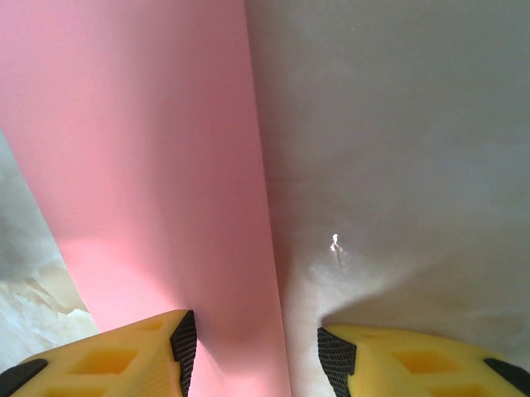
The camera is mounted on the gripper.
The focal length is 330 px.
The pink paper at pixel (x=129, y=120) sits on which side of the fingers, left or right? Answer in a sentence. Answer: Measured against the claw, the pink paper at pixel (x=129, y=120) lies left.
